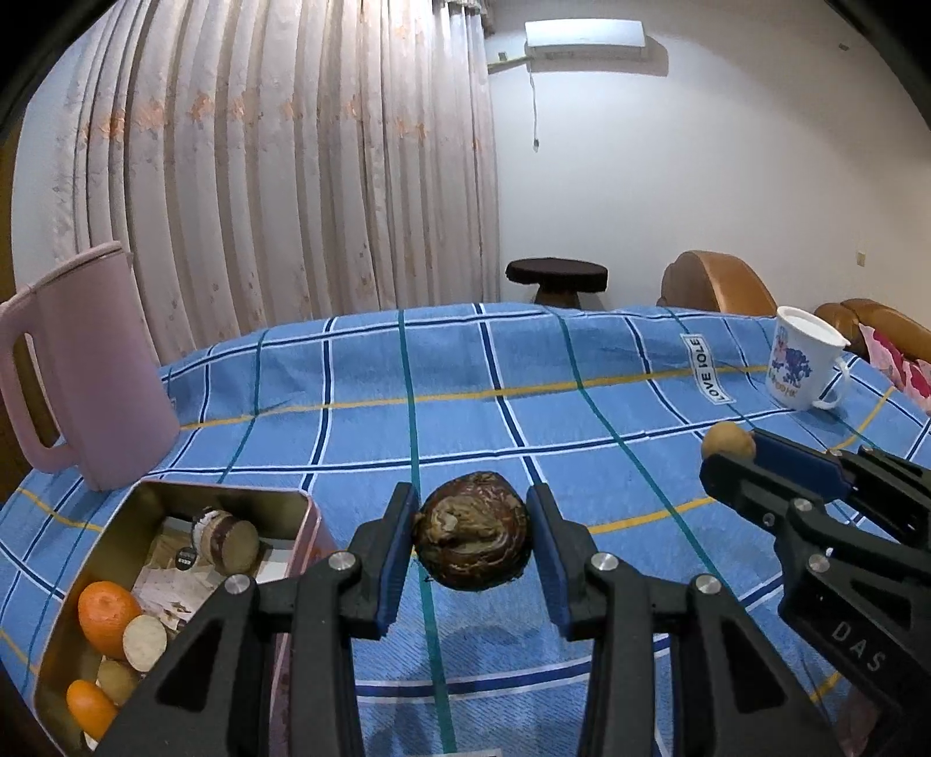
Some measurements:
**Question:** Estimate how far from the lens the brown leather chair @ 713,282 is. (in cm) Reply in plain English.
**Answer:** Seen from the camera, the brown leather chair @ 713,282 lies at a depth of 104.1 cm.

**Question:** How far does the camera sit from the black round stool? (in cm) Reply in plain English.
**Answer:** The black round stool has a depth from the camera of 189.7 cm.

